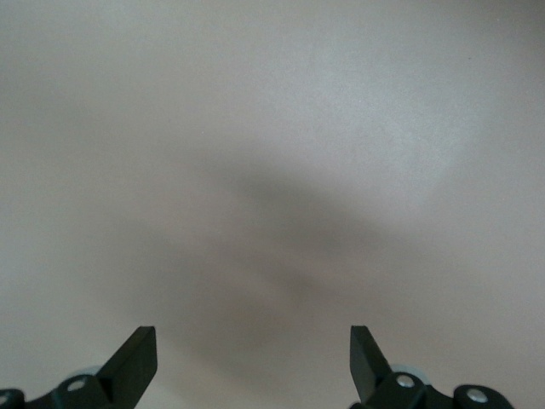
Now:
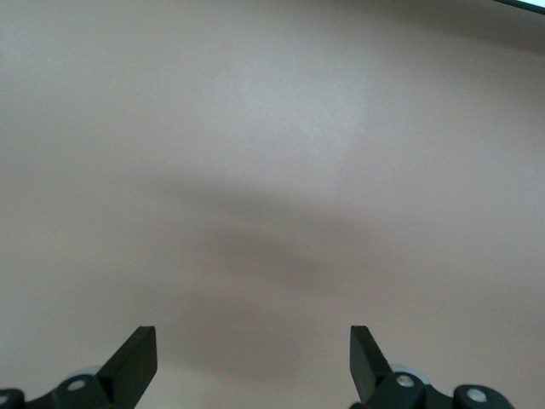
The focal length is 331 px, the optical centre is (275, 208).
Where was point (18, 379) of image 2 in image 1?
out of view
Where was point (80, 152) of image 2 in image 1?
[106, 82]
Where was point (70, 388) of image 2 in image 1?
on the gripper
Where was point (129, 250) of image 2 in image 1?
[120, 222]
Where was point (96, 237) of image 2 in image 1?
[88, 192]
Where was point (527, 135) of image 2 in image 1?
out of view
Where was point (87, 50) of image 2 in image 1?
out of view
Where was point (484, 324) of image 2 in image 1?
out of view
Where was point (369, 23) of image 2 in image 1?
out of view
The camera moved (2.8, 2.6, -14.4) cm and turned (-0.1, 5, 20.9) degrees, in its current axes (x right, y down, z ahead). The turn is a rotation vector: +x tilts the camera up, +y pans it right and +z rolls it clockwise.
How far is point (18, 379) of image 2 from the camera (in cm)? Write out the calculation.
Match in image 1: out of view, so can't triangulate
Depth ≈ 61.0 cm
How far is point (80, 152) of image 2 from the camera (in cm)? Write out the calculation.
Match in image 1: (106, 82)
Lens distortion: small
Without the rotation = (106, 82) rotated by (0.1, -5, -20.9) degrees = (31, 152)
Shift in x = 31 − 80 = -49 px
Pixels from centre = 31 − 275 = -244 px
Depth = (focal length × move right − pixels from centre × move ahead) ÷ shift = (331 × 2.8 − (-244) × (-14.4)) ÷ (-49) = (926.8 − 3513.6) ÷ (-49) = -2586.8 ÷ (-49) = 52.8 cm
